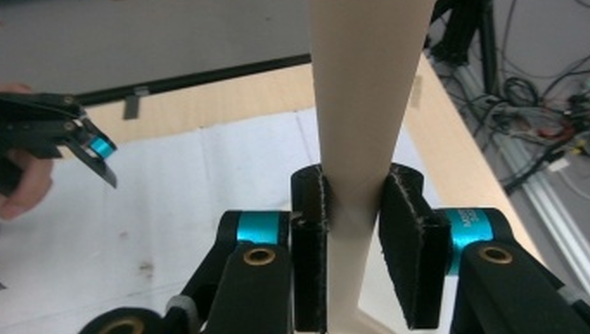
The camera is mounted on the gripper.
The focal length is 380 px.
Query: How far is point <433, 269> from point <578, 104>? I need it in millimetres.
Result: It's about 1570 mm.
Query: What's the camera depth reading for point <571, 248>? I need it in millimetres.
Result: Maybe 1052 mm.
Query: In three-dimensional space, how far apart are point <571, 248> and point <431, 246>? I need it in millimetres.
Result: I get 1277 mm.
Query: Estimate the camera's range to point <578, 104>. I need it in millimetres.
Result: 1279 mm from the camera.
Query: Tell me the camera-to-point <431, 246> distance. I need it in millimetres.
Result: About 73 mm.
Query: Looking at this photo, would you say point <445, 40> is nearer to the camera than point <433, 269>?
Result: no
